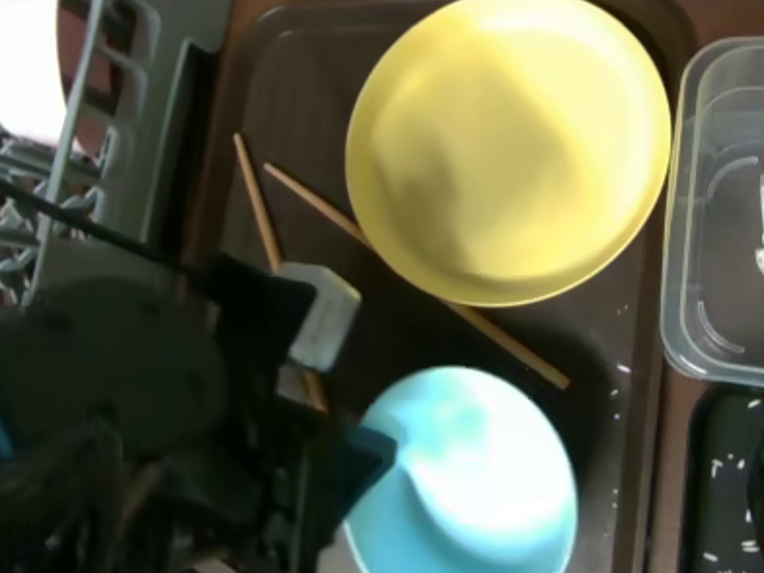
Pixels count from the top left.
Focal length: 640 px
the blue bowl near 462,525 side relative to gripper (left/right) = right
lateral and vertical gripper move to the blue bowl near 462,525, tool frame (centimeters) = right 1.6, then down 19.5
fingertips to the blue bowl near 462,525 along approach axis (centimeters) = 16.7
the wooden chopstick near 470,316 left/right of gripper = right
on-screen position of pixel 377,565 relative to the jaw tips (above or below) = below
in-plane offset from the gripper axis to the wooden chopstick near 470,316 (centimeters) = right 2.2, then down 11.4
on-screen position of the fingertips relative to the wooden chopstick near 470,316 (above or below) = below
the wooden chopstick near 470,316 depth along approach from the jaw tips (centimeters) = 24.0
